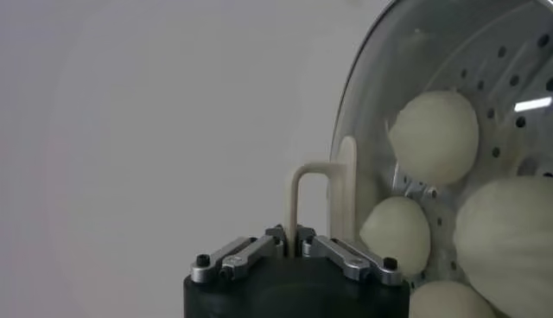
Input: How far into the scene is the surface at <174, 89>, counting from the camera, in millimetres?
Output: 469 mm
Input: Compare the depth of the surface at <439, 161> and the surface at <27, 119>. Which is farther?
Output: the surface at <27, 119>
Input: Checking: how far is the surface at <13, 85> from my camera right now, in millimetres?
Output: 448 mm
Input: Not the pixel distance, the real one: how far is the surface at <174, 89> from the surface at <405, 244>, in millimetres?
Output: 408 mm
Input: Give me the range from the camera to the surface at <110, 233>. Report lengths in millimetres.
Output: 463 mm
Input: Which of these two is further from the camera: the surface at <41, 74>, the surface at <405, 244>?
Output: the surface at <41, 74>
